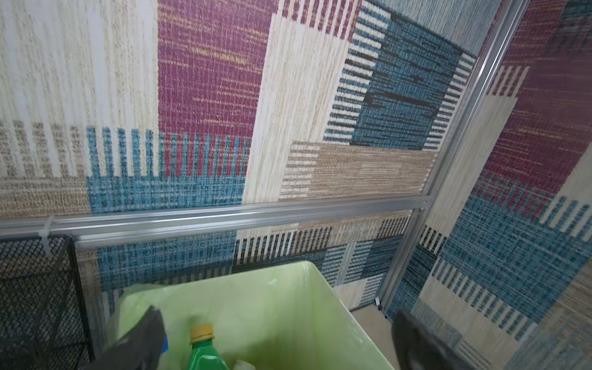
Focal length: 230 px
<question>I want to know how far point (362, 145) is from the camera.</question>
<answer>about 19.6 in</answer>
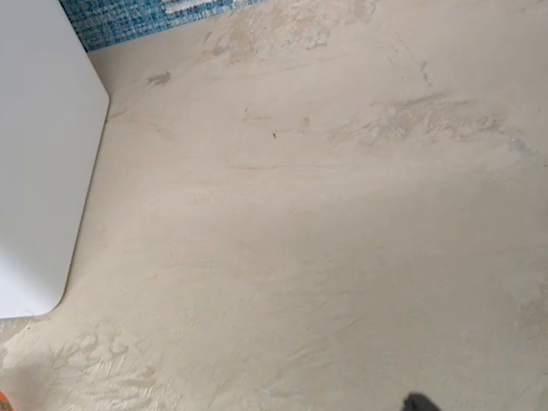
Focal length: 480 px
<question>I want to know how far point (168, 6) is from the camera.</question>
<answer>about 18.0 in</answer>
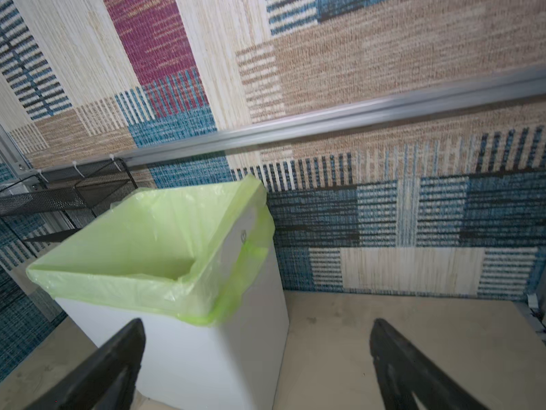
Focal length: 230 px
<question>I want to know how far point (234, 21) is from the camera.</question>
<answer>about 13.9 in</answer>
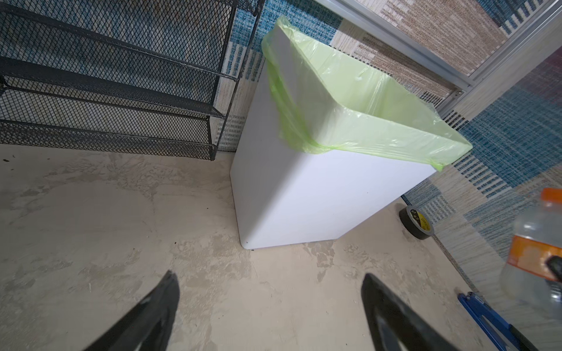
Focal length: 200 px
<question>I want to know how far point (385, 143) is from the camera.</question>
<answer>about 8.8 in</answer>
